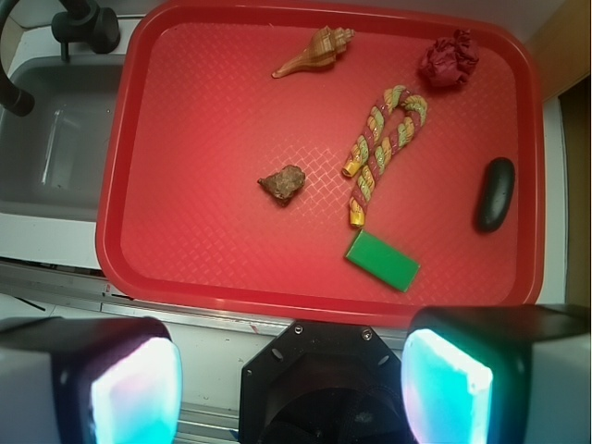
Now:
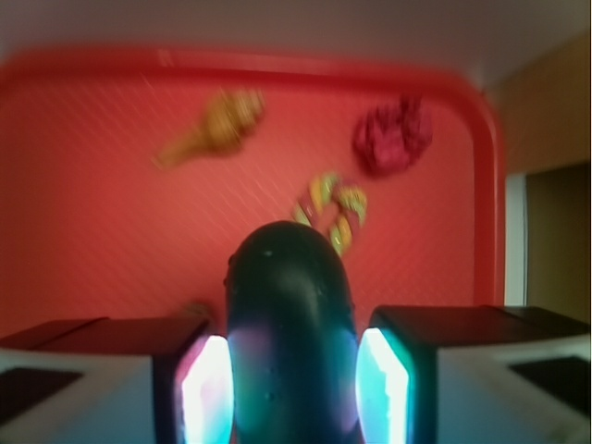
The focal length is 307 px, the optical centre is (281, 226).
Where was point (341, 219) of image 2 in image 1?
[407, 119]
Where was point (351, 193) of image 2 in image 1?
[415, 99]
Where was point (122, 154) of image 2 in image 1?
[250, 68]
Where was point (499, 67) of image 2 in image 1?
[529, 18]
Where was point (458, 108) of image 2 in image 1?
[500, 50]
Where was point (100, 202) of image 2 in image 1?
[232, 98]
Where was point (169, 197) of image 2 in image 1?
[280, 97]
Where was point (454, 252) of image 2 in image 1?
[501, 157]
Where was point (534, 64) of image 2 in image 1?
[554, 14]
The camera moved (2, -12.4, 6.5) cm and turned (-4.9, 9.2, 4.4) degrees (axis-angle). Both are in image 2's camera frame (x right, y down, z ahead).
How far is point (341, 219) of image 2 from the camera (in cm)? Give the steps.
Same point in image 1: (407, 119)
Lens distortion: small
With the camera's turn undone = (407, 119) rotated by (4.9, -9.2, -4.4) degrees = (347, 87)
Parallax in y = 87 - 219 = -132 px
Pixels from centre = 87 - 226 = -139 px
Depth = (focal length * move down - pixels from centre * move ahead) / parallax = (307 * (-12.4) - (-139) * 6.5) / (-132) = (-3806.8 - (-903.5)) / (-132) = -2903.3 / (-132) = 22.0 cm
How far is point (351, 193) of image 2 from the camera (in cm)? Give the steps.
Same point in image 1: (415, 99)
Lens distortion: small
With the camera's turn undone = (415, 99) rotated by (4.9, -9.2, -4.4) degrees = (353, 67)
Parallax in y = 67 - 193 = -126 px
Pixels from centre = 67 - 226 = -159 px
Depth = (focal length * move down - pixels from centre * move ahead) / parallax = (307 * (-12.4) - (-159) * 6.5) / (-126) = (-3806.8 - (-1033.5)) / (-126) = -2773.3 / (-126) = 22.0 cm
